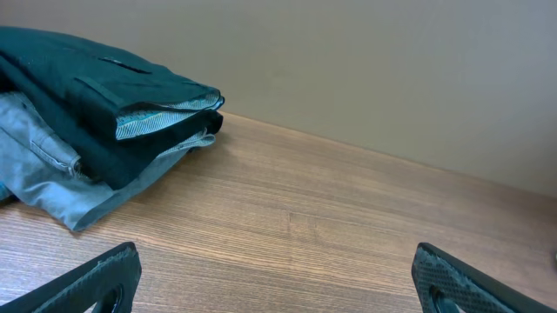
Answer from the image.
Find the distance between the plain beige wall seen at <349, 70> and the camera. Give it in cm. 56.1 centimeters
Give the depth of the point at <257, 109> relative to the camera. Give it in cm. 60.5 centimeters
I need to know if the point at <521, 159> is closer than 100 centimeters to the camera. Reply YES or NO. YES
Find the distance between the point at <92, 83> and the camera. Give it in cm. 25.2 centimeters
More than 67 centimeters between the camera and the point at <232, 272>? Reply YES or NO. NO
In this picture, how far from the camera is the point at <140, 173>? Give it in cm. 31.9 centimeters
